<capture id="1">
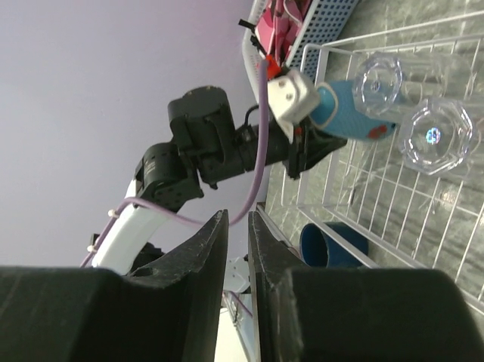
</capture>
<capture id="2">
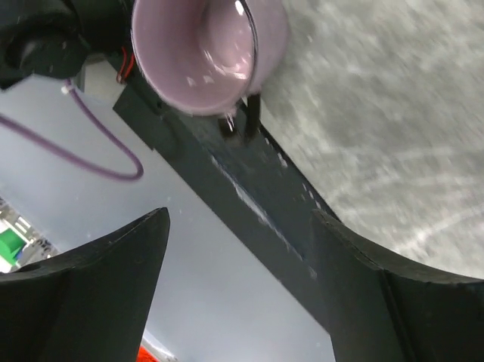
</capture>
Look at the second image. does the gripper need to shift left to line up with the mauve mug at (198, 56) yep
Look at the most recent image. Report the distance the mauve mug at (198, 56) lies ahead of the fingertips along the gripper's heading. Around 15.8 centimetres to go.
